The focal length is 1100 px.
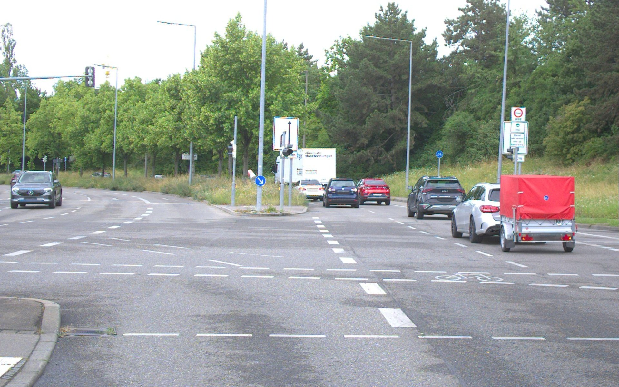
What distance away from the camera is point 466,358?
9.25 metres

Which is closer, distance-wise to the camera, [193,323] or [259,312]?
[193,323]

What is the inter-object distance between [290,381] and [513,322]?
416 centimetres

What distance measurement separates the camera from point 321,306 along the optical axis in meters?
12.6

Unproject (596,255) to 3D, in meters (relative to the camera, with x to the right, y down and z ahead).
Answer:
(5.93, 1.34, 22.65)

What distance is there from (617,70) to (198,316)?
6319 centimetres

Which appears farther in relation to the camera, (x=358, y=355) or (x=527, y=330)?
(x=527, y=330)

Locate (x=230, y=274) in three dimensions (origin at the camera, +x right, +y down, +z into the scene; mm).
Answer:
(-1163, 1279, 16728)

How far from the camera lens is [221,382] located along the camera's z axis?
8.09 metres

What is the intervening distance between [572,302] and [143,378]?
7039mm

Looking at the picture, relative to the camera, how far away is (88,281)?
15214mm

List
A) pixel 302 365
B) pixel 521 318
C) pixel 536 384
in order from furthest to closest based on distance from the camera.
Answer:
pixel 521 318 > pixel 302 365 > pixel 536 384

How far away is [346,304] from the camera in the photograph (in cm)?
1288

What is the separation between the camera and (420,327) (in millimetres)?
11033

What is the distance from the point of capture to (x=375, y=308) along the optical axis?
41.4ft

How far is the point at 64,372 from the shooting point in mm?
8382

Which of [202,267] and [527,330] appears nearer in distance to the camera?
[527,330]

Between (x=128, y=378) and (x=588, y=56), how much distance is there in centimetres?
6621

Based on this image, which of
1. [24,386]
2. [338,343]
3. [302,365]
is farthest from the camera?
[338,343]

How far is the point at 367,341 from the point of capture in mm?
10126

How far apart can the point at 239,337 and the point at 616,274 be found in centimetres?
947

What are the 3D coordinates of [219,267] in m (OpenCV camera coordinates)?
(-1.43, 1.26, 17.96)

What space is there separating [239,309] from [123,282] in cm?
340
